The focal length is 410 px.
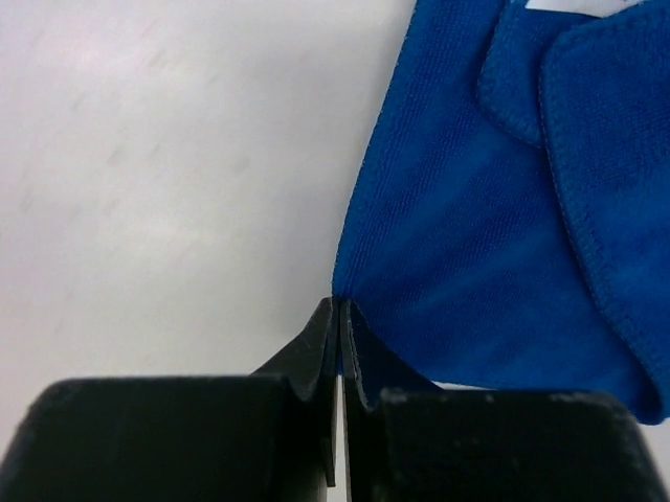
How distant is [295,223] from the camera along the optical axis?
147mm

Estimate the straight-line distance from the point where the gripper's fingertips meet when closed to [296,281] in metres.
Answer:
0.02

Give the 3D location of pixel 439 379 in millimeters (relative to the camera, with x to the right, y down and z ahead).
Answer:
(38, 48, 162)

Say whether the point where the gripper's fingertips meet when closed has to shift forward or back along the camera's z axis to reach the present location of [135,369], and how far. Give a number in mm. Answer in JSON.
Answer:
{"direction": "forward", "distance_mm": 23}

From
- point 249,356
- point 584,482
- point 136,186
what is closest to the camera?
point 584,482

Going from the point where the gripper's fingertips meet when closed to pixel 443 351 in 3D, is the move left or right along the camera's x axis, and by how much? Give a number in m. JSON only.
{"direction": "right", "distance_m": 0.040}

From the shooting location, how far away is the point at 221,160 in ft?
0.46

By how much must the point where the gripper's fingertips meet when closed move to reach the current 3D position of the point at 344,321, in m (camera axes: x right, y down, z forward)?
(0.002, 0.001, -0.029)

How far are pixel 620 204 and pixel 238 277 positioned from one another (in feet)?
0.45

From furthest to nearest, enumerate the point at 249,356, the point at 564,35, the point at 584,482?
the point at 249,356
the point at 564,35
the point at 584,482

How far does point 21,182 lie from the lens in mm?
145

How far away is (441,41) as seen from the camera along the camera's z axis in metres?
0.12

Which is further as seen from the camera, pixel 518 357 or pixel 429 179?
pixel 518 357

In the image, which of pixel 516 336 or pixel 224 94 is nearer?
pixel 224 94

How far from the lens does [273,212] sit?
0.479ft

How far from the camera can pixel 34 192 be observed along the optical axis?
14.6 cm

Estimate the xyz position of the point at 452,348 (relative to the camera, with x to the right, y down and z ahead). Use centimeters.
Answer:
(4.2, 3.5, 15.8)

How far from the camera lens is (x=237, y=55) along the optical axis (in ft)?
0.42

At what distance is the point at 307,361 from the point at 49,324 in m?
0.14

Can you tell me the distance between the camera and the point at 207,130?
0.14 metres

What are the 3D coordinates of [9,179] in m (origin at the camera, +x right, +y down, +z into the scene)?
(-0.119, -0.028, 0.145)

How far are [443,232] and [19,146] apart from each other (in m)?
0.15

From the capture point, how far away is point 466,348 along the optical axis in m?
0.16

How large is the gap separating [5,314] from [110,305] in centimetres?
4.5

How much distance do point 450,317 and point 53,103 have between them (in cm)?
15.6

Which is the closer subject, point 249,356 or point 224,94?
point 224,94

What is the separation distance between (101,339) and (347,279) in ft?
0.35
